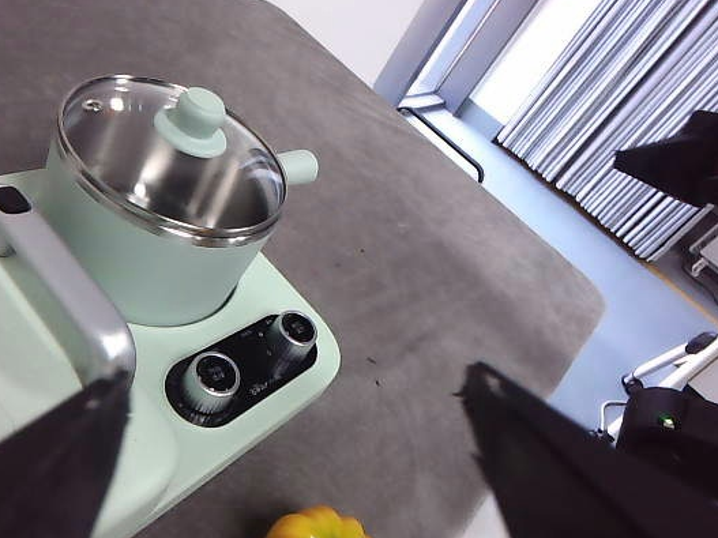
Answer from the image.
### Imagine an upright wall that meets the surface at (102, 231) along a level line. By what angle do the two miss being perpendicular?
89 degrees

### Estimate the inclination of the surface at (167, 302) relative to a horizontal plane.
89 degrees

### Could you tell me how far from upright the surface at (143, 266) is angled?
3 degrees

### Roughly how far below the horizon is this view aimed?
34 degrees

